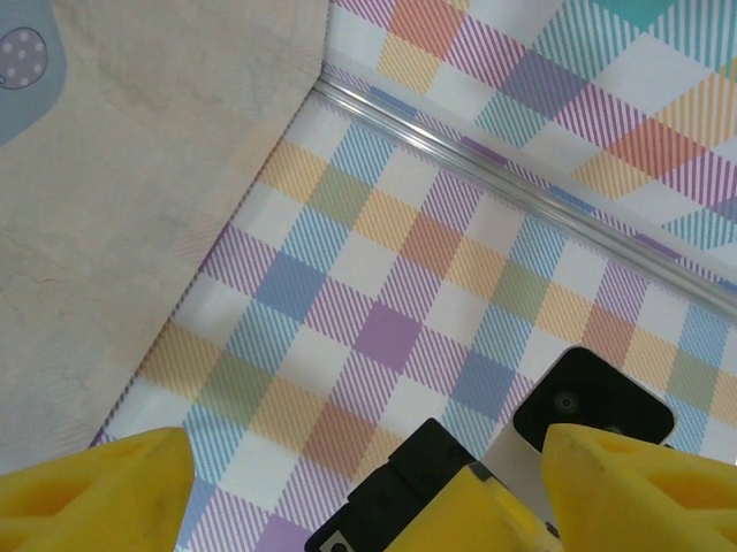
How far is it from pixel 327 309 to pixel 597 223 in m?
0.51

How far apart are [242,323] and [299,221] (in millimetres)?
190

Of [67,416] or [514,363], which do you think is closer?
[67,416]

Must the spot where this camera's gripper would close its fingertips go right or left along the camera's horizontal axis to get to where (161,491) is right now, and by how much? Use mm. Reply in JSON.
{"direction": "left", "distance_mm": 37}

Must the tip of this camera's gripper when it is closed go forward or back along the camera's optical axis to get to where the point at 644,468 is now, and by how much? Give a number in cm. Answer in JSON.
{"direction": "back", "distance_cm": 2.2}

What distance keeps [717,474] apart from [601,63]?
1.930 feet

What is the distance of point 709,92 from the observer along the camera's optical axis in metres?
0.50

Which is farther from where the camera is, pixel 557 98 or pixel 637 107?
pixel 557 98

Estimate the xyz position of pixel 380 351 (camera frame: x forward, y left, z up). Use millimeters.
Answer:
(725, -30, -118)

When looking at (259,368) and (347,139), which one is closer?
(259,368)

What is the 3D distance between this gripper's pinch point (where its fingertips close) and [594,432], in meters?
0.04

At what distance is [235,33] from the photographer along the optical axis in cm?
38.6

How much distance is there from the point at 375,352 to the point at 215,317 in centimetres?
25.5

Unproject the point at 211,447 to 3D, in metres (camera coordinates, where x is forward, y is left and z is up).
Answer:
(0.653, 0.219, -0.248)

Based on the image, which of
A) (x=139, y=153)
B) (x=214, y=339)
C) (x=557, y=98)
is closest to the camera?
(x=139, y=153)

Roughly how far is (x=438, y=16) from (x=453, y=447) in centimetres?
57.0

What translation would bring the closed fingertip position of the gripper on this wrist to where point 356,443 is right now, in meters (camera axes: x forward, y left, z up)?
(0.597, 0.009, -0.219)

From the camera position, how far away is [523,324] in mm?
774

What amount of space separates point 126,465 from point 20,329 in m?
0.30

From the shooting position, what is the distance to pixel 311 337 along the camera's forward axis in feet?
2.33

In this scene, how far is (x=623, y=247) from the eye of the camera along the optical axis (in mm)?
812

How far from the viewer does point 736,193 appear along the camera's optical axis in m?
0.61

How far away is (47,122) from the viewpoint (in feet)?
0.78

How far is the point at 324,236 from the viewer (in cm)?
75.0

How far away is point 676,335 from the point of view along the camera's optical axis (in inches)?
32.16

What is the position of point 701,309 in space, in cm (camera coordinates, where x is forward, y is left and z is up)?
(83.8, -63.7, -6.1)

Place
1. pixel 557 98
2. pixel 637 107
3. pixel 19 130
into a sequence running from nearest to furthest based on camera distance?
pixel 19 130
pixel 637 107
pixel 557 98
